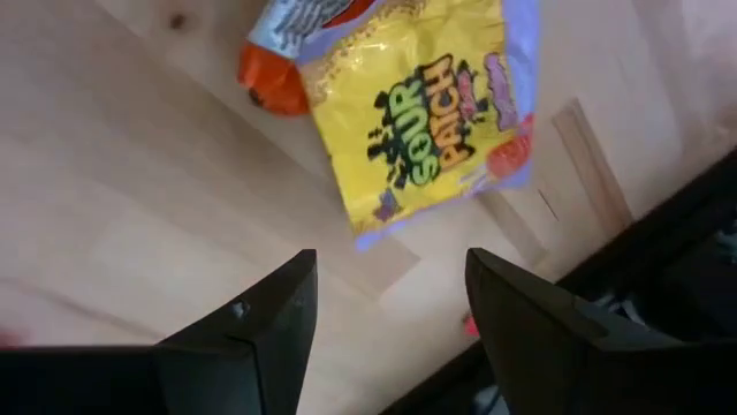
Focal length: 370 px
Find the depth of the orange wrapper at (272, 80). (Unit: metres) 0.099 metres.
Find the depth of the spot at pixel (232, 168). (Unit: metres) 0.124 metres.
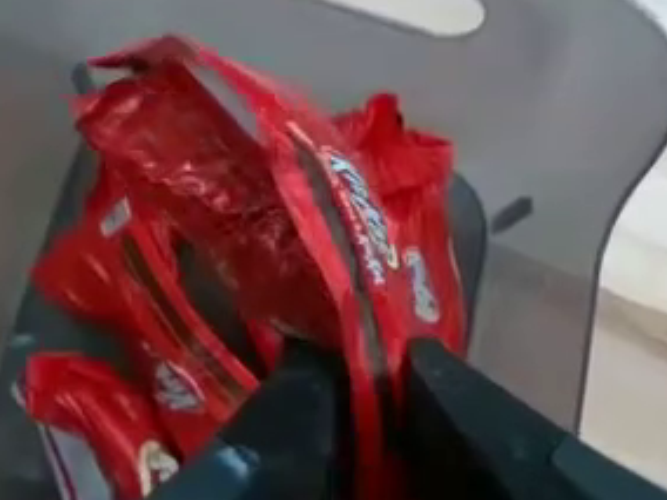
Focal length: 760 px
Find the depth of the red wrapped candy at (337, 231). (Unit: metres) 0.100 metres.
Find the depth of the spot at pixel (468, 104). (Unit: metres) 0.202 metres.
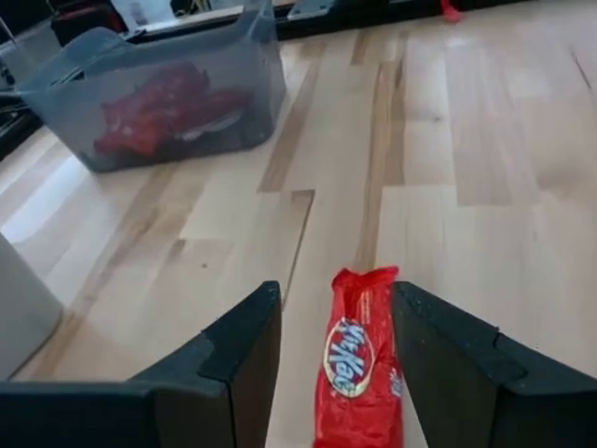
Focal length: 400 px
Find the depth of the mid-table candy at (356, 355). (Unit: metres) 0.164 metres.
Find the depth of the spot at pixel (255, 402). (Unit: metres) 0.074 metres.
